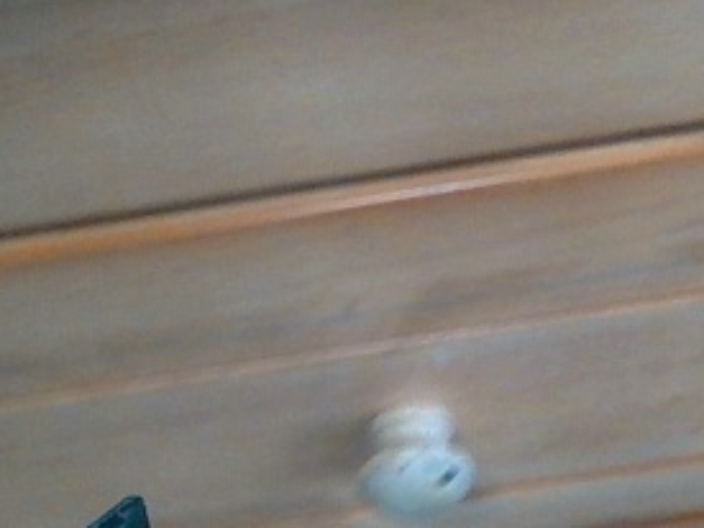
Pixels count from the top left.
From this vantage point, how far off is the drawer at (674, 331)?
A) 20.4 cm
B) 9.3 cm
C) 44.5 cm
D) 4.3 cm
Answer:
A
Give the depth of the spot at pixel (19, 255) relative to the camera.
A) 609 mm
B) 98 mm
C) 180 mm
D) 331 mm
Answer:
C
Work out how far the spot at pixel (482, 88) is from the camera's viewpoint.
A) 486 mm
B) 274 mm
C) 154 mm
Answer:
C
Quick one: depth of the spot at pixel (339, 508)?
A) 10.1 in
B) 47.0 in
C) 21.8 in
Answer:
A
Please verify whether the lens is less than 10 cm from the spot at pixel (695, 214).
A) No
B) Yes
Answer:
A
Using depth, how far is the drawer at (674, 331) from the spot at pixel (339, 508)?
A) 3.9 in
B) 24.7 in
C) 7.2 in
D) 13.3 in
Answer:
A
